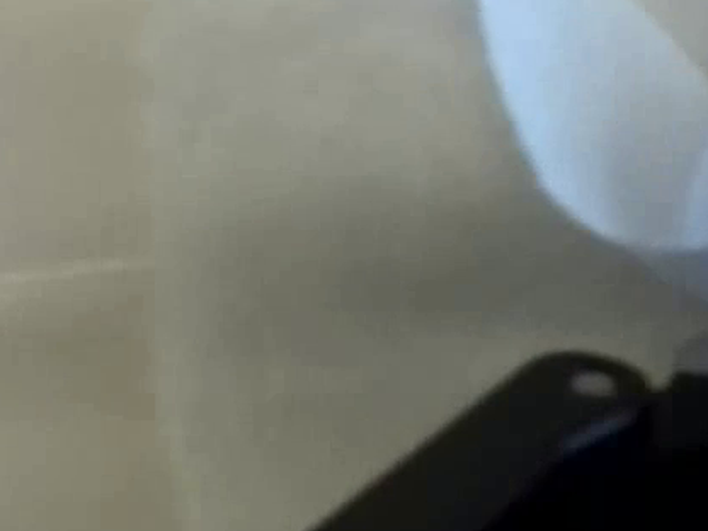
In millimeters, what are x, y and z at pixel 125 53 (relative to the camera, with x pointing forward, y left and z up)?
(171, 29, 28)

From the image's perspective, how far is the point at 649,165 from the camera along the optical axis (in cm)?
16.3

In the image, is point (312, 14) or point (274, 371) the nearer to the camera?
point (312, 14)

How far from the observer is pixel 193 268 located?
18.4 centimetres

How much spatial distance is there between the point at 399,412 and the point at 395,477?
7.8 cm

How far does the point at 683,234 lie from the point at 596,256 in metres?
0.014

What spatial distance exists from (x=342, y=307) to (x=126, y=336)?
0.106 feet

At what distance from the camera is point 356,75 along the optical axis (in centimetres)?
16.6

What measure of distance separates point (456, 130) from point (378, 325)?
0.108 feet

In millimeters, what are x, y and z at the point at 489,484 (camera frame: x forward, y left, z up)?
(108, -12, -19)

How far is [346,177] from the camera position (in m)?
0.173

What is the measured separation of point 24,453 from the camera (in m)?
0.206

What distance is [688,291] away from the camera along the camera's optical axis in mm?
165

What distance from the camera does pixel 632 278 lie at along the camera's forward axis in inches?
6.79

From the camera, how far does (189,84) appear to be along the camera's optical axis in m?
0.171

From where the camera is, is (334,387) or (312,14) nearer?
(312,14)

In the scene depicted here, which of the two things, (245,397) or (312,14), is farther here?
(245,397)

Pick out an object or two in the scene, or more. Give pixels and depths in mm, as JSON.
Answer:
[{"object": "paper towel", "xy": [278, 85], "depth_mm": 169}]
